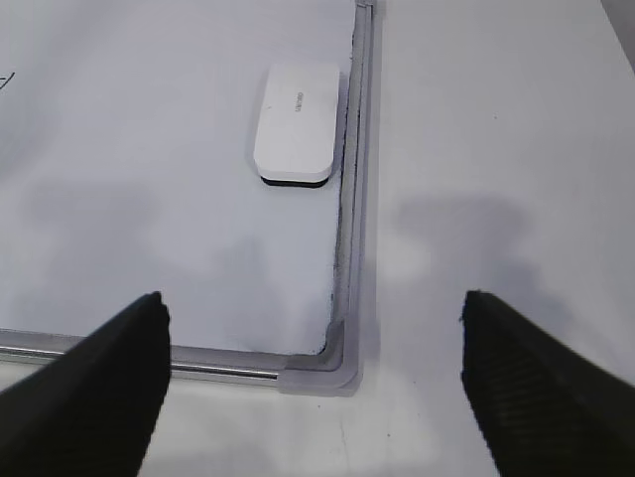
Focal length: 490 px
Please check if the white rounded-rectangular eraser at pixel (x=294, y=149)'s width goes beyond 4 inches.
=> no
How far does the camera sit from the white rounded-rectangular eraser at pixel (x=294, y=149) in inches? No need to be exact.
=> 15
